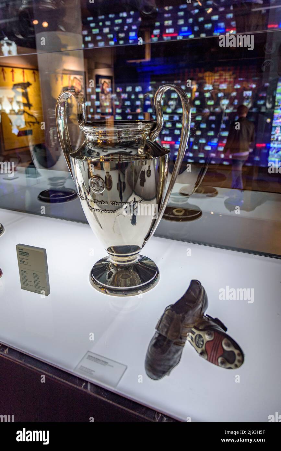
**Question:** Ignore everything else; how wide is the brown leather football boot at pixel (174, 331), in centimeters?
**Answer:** 9.2

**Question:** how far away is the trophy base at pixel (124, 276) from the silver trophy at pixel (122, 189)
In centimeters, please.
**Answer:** 36.4

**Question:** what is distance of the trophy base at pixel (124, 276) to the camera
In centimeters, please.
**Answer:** 155.9

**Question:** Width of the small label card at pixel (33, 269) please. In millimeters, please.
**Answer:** 100

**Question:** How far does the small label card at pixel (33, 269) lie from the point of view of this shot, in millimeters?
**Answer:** 1497

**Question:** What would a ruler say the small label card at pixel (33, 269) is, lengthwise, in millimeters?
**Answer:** 179

